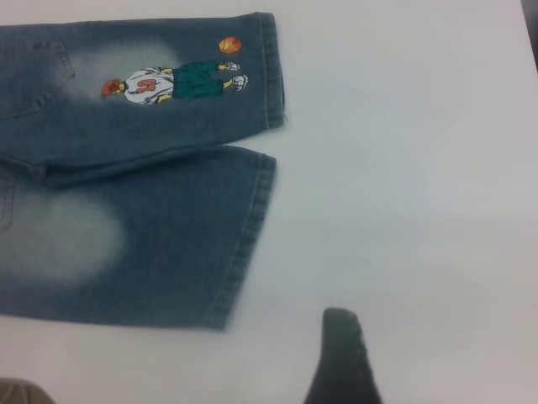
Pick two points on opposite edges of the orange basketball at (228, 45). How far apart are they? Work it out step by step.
Physical size: about 2.7 cm
Edges: (219, 45), (241, 45)
Apparent size = 241 - 219 = 22 px
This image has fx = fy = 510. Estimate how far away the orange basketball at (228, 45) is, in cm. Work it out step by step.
Distance = focal length * physical size / apparent size = 510 * 2.7 / 22 = 62.6 cm
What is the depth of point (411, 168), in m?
0.501
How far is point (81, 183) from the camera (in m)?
0.535
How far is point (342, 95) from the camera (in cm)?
56.3
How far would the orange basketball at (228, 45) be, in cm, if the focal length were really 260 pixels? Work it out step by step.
Distance = focal length * physical size / apparent size = 260 * 2.7 / 22 = 31.9 cm
